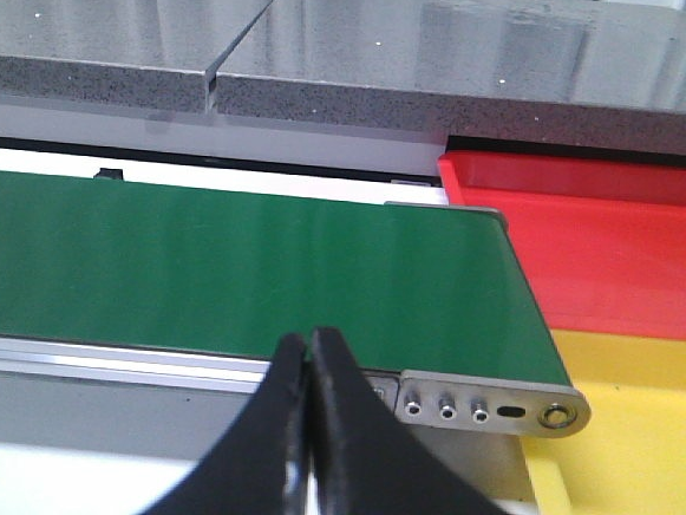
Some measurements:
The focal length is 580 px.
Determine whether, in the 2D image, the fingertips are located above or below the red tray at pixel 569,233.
The fingertips appear below the red tray at pixel 569,233 in the 2D image.
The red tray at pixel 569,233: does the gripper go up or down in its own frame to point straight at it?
For pointing at the red tray at pixel 569,233, the required vertical shift in the gripper's frame is down.
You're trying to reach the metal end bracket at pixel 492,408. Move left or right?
right
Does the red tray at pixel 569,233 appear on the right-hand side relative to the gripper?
Yes.
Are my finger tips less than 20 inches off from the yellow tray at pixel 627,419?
Yes.
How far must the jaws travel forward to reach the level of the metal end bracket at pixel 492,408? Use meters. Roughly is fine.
Around 0.11 meters forward.
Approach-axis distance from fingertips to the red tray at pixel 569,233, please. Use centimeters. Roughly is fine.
Estimated 36 centimeters.
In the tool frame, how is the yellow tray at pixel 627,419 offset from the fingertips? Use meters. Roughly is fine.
It's 0.17 meters right, 0.15 meters down and 0.17 meters forward in the gripper's frame.
